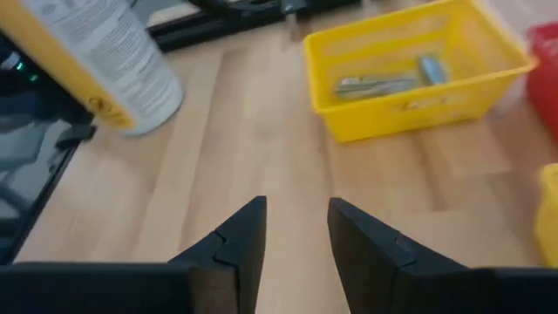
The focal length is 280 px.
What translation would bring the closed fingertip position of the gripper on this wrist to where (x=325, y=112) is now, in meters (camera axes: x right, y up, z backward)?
(0.028, 0.054, -0.113)

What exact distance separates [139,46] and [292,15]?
0.21m

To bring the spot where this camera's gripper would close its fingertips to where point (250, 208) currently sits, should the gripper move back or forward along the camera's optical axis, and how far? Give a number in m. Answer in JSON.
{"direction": "back", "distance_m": 0.018}

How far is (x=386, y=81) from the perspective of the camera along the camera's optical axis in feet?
0.93

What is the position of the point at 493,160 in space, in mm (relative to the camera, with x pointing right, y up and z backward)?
(169, -1, -217)

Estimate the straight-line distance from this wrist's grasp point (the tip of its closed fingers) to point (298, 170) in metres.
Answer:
0.15

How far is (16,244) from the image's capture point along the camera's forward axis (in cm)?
30.3

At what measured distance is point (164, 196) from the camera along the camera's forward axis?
0.29 meters

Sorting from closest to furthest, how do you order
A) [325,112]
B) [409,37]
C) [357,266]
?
[357,266] → [325,112] → [409,37]

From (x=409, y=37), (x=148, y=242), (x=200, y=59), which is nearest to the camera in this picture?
(x=148, y=242)

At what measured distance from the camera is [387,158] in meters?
0.24

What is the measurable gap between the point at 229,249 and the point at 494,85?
227mm

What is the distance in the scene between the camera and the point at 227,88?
36.7 centimetres

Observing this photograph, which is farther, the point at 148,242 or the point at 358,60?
the point at 358,60

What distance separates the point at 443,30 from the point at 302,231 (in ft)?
0.77

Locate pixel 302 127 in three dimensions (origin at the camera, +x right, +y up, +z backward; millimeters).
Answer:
(28, 31, -291)

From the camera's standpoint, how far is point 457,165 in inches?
8.79

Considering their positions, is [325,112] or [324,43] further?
[324,43]

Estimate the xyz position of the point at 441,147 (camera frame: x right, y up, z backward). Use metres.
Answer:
(0.138, 0.009, -0.235)

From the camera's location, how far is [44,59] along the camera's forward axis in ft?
0.90

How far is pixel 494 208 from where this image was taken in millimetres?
197

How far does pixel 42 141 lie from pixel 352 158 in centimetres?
45.0

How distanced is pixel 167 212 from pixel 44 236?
0.488 ft

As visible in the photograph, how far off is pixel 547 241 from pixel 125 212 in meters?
0.34

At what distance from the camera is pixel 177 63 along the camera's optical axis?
443mm

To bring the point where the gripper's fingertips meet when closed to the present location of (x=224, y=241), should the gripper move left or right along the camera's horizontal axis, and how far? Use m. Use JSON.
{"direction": "left", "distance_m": 0.023}
